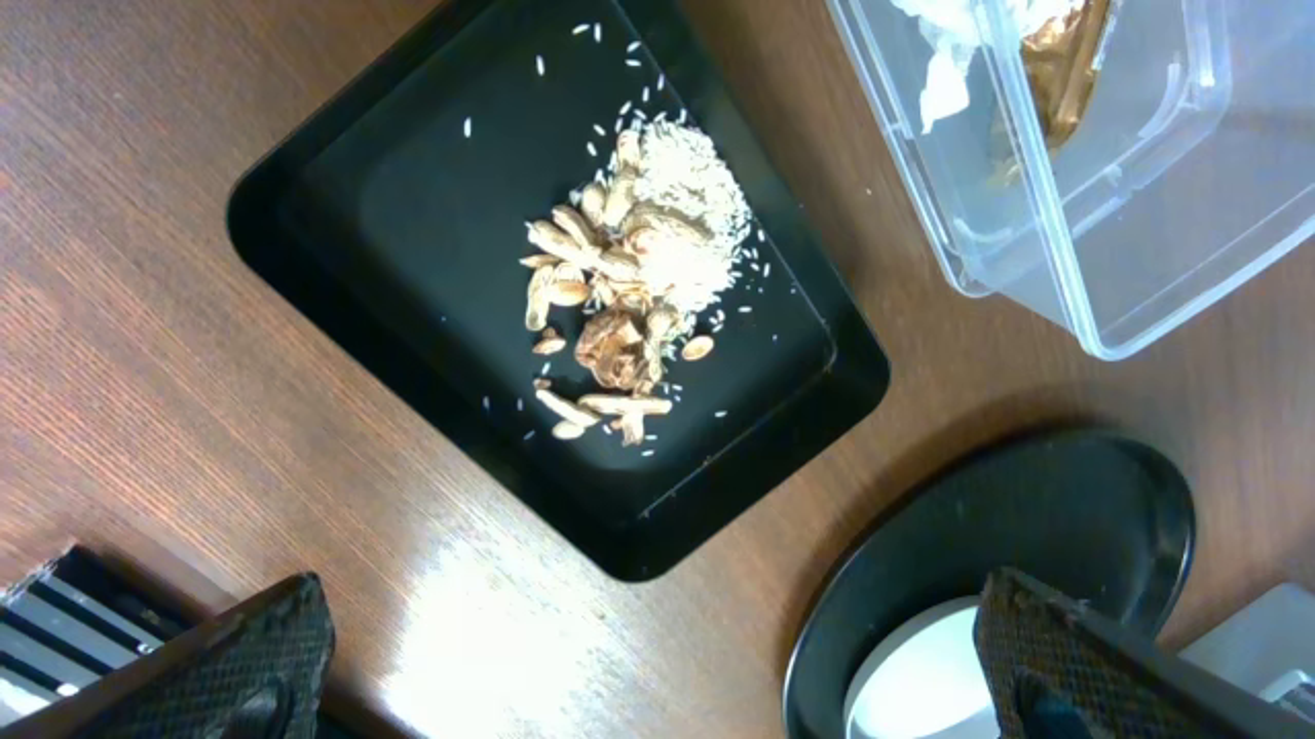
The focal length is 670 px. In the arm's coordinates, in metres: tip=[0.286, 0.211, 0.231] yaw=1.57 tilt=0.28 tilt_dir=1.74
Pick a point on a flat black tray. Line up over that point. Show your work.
Flat black tray: at (370, 226)
Spot straight below the gripper: (519, 245)
Gap right in the picture ≈ -0.062 m
Gap up in the picture ≈ 0.011 m
Picture right, in the arm's axes = (cos(yaw), sin(yaw)) = (cos(1.57), sin(1.57)) = (0.001, 1.000)
Picture up, in the arm's axes = (-sin(yaw), cos(yaw)) = (-1.000, 0.001)
Move = gap right · picture right + gap up · picture up = -0.062 · (0.001, 1.000) + 0.011 · (-1.000, 0.001) = (-0.011, -0.062) m
Goal = tip + move = (0.286, 0.211) + (-0.011, -0.062) = (0.275, 0.149) m
Length of the move = √((-0.011)² + (-0.062)²) = 0.063 m
Lined up to begin with (within 0.02 m)? 0.063 ≥ 0.02, so no
